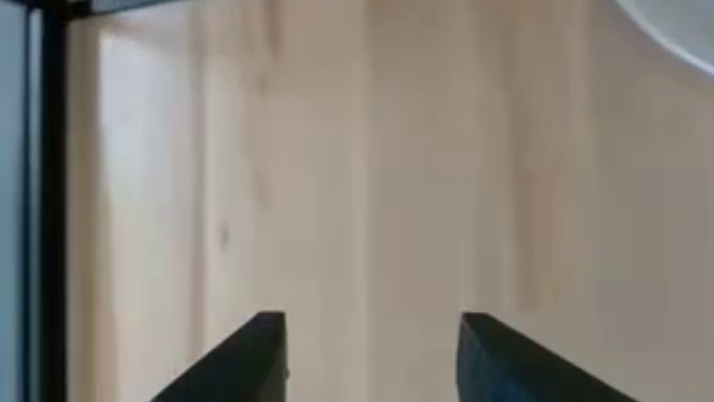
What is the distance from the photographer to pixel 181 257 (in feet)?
1.18

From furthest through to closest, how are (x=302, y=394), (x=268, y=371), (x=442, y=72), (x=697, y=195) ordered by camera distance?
(x=302, y=394)
(x=442, y=72)
(x=697, y=195)
(x=268, y=371)

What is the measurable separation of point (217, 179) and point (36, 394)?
0.16 m

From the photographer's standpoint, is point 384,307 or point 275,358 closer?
point 275,358

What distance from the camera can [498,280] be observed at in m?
0.29

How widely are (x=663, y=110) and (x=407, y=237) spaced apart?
0.11 meters

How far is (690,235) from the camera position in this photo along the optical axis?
0.26 meters

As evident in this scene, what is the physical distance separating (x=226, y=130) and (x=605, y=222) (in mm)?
179

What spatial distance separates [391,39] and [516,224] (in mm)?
96

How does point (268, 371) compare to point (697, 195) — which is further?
point (697, 195)

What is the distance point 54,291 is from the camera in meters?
0.39

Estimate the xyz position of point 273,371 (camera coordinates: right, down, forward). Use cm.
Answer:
(-1.0, 2.0, 8.3)

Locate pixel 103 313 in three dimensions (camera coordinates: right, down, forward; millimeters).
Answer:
(-137, 61, 381)

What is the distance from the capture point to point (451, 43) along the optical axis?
0.989 feet

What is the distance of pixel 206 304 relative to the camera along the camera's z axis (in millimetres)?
351

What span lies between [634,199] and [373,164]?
106 mm

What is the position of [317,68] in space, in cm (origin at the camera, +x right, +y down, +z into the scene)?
(-1.8, -6.0, 32.9)

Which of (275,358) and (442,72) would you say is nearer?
(275,358)

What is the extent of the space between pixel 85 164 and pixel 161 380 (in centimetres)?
12.6

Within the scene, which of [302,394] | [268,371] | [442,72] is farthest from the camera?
[302,394]

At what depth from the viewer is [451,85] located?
0.30 m

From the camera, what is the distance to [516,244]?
286 mm

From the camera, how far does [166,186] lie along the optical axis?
0.36 meters
